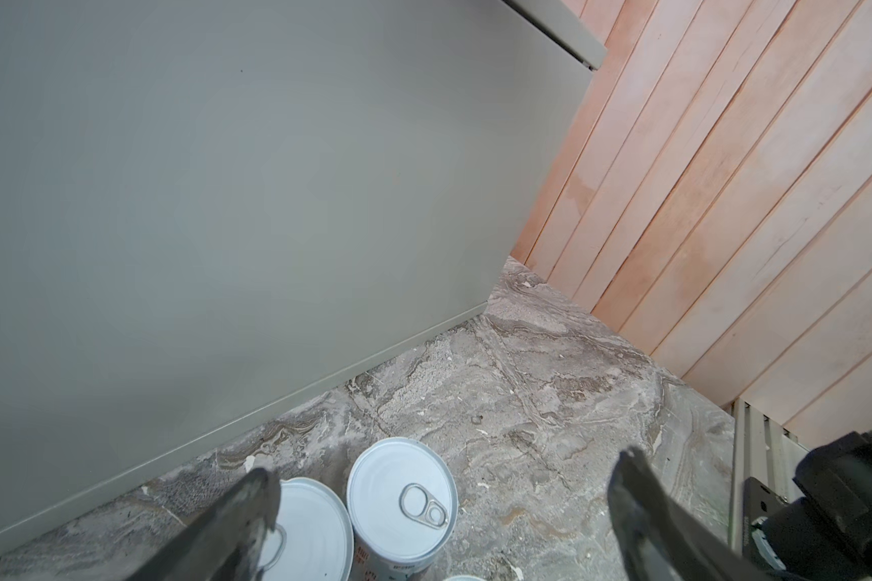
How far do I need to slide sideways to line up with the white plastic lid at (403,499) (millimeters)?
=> left: 21
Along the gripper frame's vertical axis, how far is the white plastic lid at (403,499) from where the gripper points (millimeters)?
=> down: 128
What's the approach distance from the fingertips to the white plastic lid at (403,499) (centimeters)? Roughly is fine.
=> 8
